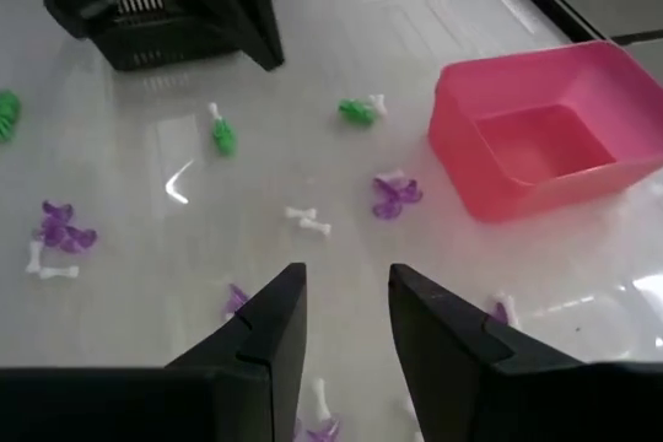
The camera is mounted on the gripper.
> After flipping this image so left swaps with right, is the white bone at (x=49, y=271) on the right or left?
right
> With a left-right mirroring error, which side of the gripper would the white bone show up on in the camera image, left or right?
right
